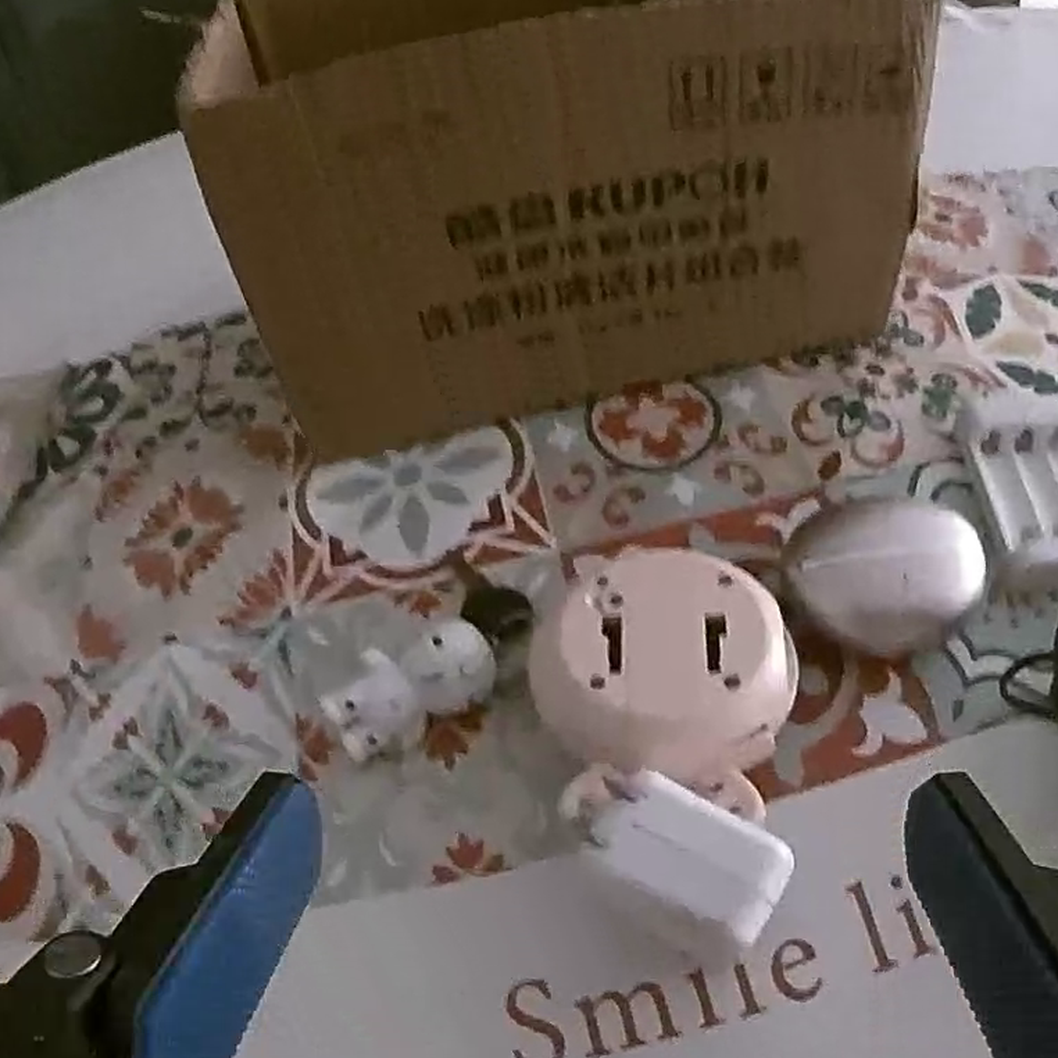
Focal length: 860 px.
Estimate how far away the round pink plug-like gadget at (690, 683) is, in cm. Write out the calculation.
Actual span ≈ 6.8 cm
Edge pixels: (530, 677), (796, 687)
Span in the image = √((796 - 530)² + (687 - 677)²) = 266 px
Depth = focal length × actual span / span in the image = 860 × 6.8 / 266 = 22.0 cm
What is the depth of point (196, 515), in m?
0.30
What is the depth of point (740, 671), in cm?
20.7
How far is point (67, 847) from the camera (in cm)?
22.1
